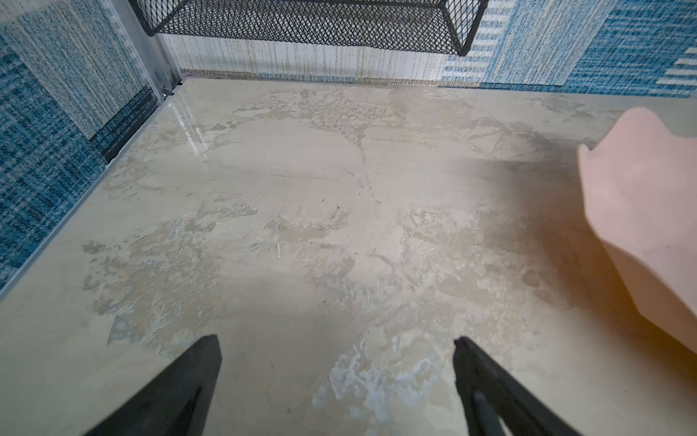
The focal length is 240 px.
- which is nearer, the point at x=253, y=378 or the point at x=146, y=267
- The point at x=253, y=378
- Quick one: the point at x=490, y=302 nearer the lens than the point at x=504, y=48? True or false?
- True
- Please estimate how far the point at x=490, y=302 lies from the point at x=284, y=310. Measure in cm. Round it.
- 15 cm
- In three-dimensional space, how far apart are the point at x=504, y=48 and the point at x=335, y=314? Measure in cm. Round it.
- 43 cm
